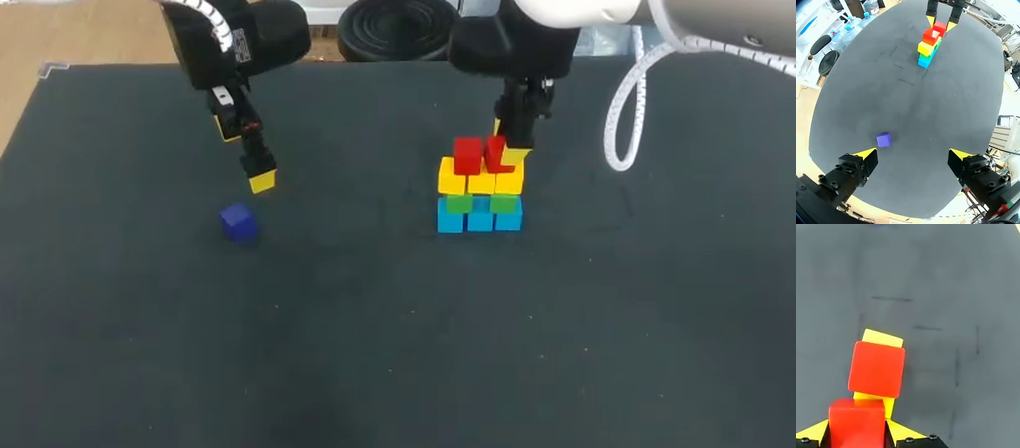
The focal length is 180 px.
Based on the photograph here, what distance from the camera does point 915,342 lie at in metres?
0.232

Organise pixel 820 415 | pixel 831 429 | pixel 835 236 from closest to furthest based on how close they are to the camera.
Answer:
pixel 831 429
pixel 820 415
pixel 835 236

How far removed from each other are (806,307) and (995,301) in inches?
11.13

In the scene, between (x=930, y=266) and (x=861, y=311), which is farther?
(x=930, y=266)

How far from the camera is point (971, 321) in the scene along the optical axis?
251 millimetres

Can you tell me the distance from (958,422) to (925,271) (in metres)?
0.213

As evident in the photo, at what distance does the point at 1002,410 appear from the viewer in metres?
0.230

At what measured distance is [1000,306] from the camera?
0.879ft

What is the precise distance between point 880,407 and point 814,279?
8.59 inches

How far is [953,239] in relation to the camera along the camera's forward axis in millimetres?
287

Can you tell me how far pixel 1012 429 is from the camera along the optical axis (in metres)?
0.227

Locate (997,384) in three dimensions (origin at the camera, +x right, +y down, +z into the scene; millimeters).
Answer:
(134, 64, 237)

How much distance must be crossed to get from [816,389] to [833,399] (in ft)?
0.080

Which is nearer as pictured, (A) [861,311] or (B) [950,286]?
(A) [861,311]

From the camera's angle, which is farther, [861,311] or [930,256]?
[930,256]

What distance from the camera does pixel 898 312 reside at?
23.8cm

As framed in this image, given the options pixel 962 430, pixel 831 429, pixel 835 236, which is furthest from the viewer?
pixel 835 236

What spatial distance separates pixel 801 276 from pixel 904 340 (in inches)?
7.02

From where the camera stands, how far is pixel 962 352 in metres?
0.239

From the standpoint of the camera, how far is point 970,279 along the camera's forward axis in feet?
0.882

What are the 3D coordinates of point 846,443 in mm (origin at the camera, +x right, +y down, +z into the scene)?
(-33, 63, 89)

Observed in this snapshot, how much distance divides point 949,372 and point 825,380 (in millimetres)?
156

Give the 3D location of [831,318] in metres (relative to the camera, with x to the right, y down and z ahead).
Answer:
(-0.097, -0.025, 0.222)
